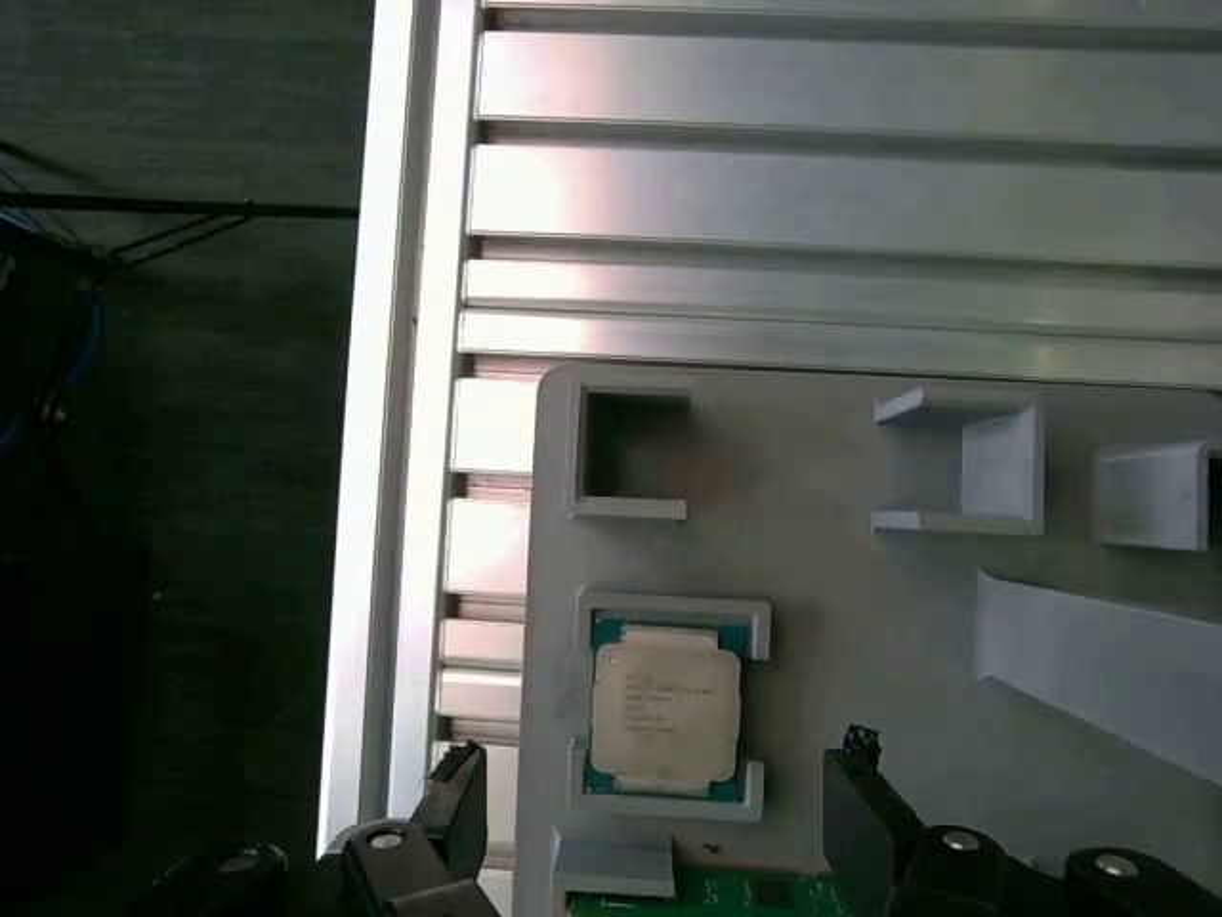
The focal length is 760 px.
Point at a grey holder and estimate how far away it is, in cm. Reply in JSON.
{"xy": [995, 428], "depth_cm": 21.5}
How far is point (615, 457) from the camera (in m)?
0.242
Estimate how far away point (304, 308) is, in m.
1.114
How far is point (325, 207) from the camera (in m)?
1.071
